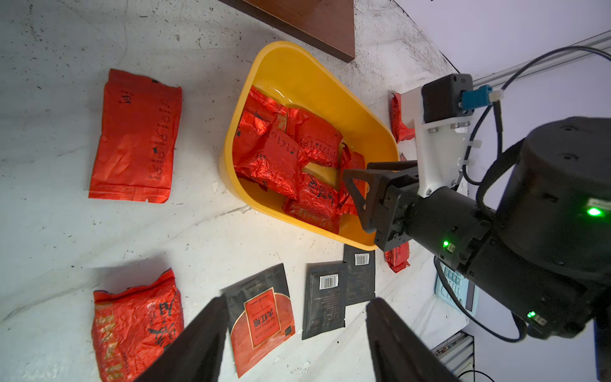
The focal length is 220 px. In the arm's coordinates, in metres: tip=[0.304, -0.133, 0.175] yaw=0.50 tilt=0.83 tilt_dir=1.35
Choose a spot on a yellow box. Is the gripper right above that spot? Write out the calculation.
Yellow box: at (287, 73)
Where the gripper would land: (210, 256)
Gap right in the picture ≈ 0.061 m
Gap up in the picture ≈ 0.188 m
Picture right, in the arm's axes = (cos(yaw), sin(yaw)) = (cos(0.50), sin(0.50)) = (0.878, 0.479)
Picture up, in the arm's axes = (-sin(yaw), cos(yaw)) = (-0.479, 0.878)
Move = gap right × picture right + gap up × picture up = 0.061 × (0.878, 0.479) + 0.188 × (-0.479, 0.878) = (-0.036, 0.194) m
Target = tip + move = (0.304, -0.133) + (-0.036, 0.194) = (0.268, 0.061) m
Length of the move = √((-0.036)² + 0.194²) = 0.197 m
Lined up (within 0.02 m)? 0.197 ≥ 0.02, so no
